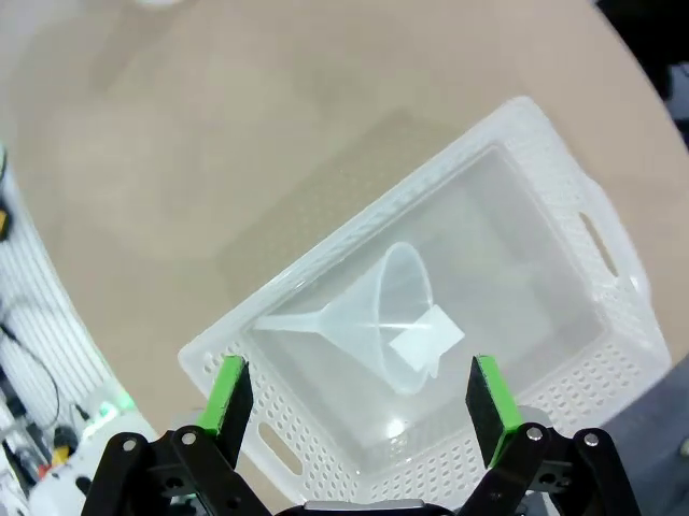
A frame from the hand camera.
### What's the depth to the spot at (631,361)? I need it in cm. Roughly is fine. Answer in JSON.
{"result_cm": 23}

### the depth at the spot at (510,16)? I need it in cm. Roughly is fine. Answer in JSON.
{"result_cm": 25}

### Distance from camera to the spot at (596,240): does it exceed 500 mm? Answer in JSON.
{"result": false}

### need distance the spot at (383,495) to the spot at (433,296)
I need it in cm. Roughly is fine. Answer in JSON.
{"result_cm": 18}

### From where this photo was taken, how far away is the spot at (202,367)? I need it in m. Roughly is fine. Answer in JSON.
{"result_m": 0.26}

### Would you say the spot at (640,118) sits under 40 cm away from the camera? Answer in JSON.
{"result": true}

